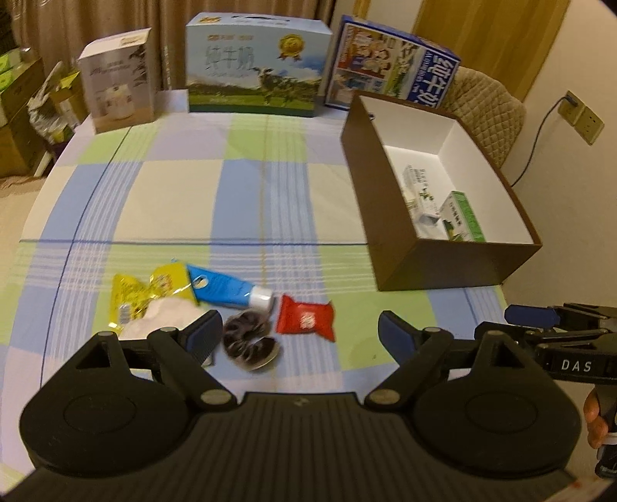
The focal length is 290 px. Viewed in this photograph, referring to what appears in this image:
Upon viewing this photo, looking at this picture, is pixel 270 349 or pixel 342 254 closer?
pixel 270 349

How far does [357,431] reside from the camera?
0.049 meters

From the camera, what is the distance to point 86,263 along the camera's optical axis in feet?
1.025

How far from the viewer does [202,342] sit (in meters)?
0.113

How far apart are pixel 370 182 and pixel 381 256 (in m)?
0.115

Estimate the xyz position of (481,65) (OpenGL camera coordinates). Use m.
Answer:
(0.513, 0.514, -0.586)

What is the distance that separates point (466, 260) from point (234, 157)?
39.6cm

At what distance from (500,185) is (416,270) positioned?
0.853ft

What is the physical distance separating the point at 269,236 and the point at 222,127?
280 millimetres

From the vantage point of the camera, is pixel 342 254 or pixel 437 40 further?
pixel 437 40

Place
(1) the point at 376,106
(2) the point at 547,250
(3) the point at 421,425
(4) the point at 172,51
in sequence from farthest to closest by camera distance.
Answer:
1. (4) the point at 172,51
2. (2) the point at 547,250
3. (1) the point at 376,106
4. (3) the point at 421,425

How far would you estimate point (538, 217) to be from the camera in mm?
693

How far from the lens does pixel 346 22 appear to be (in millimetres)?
456

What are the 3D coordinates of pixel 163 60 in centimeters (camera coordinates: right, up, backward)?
(-69.2, 92.2, -109.7)

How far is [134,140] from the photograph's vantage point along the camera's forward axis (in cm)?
46.2

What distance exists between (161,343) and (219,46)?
538 millimetres

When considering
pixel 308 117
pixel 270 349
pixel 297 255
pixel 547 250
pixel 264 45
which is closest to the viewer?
pixel 270 349

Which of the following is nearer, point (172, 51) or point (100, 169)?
point (100, 169)

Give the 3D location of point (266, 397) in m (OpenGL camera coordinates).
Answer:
(-0.008, -0.035, -0.060)

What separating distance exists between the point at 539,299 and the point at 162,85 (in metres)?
1.877

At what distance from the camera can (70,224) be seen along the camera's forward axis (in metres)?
0.338

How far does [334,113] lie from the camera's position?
625 mm

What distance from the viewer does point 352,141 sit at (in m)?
0.484
